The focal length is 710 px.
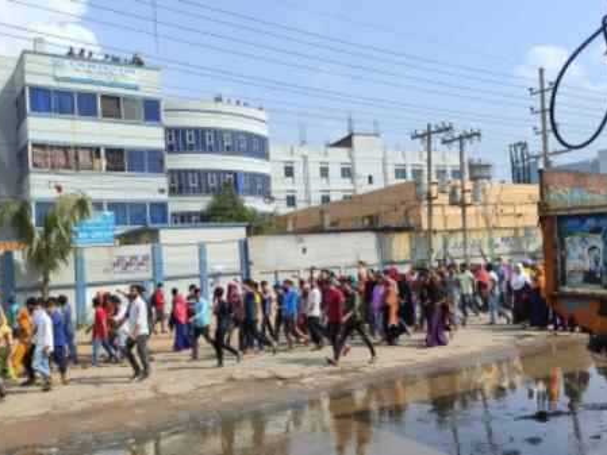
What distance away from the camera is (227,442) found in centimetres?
827

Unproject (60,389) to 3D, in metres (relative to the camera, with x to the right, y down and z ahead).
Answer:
(-4.04, 2.69, 11.86)

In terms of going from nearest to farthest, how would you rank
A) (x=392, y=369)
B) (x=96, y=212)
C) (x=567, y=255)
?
(x=567, y=255) → (x=392, y=369) → (x=96, y=212)

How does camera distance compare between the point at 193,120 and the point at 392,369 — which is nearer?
the point at 392,369

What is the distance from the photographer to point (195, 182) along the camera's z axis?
48.9 m

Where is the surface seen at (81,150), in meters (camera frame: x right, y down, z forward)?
(-11.38, -3.95, 36.65)

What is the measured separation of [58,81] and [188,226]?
13931 millimetres

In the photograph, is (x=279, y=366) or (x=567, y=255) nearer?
(x=567, y=255)

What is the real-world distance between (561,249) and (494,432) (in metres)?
2.26

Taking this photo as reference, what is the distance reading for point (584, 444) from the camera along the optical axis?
23.1ft

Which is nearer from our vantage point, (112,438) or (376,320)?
(112,438)

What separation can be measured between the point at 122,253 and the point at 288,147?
157 feet

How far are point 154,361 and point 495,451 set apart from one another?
924cm

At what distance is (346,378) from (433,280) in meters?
4.04

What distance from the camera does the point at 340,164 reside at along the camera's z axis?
72441 mm

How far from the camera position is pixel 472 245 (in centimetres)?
3510

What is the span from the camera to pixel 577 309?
8.10m

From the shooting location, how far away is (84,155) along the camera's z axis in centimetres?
3671

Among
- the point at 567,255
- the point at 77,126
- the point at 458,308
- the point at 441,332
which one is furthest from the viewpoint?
the point at 77,126

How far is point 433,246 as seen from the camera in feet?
107

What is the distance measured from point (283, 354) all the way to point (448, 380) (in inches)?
167

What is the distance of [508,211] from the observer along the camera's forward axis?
151ft

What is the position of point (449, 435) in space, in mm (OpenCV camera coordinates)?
(1581, 2255, 7736)
